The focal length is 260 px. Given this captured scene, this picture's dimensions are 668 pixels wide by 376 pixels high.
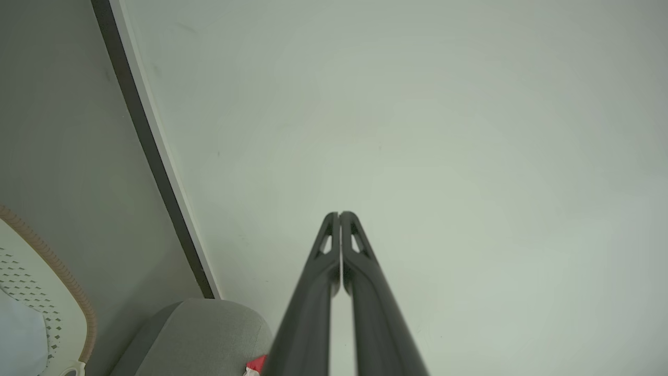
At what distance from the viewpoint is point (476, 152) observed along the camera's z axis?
0.64 metres

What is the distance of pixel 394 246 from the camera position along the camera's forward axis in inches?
31.71

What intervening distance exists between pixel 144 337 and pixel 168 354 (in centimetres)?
10.4

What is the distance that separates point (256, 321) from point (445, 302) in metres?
0.68

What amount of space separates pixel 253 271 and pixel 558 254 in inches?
40.05

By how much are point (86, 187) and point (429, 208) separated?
0.82 m

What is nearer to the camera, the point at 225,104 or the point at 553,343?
the point at 225,104

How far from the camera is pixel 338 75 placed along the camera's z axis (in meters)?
0.55

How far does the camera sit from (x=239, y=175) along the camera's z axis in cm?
69.0

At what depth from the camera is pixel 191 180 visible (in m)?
0.70

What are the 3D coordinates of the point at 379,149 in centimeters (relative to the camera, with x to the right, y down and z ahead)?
(11.5, -13.0, 64.1)

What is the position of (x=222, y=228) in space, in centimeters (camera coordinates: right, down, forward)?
(-35.0, 8.8, 79.0)

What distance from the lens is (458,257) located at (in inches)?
32.33

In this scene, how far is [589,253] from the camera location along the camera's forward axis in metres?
0.79

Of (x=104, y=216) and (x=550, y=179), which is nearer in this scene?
(x=104, y=216)

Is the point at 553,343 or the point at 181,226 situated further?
the point at 553,343

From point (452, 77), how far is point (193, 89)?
1.926ft

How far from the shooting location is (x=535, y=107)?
57.2cm

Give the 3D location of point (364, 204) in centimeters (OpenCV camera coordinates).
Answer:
(8.8, 1.4, 73.0)

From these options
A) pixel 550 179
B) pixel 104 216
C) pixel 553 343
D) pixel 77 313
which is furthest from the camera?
pixel 553 343

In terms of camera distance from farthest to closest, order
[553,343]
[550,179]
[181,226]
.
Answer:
[553,343] > [181,226] > [550,179]

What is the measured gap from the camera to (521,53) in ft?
1.69

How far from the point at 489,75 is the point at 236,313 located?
82.6 cm
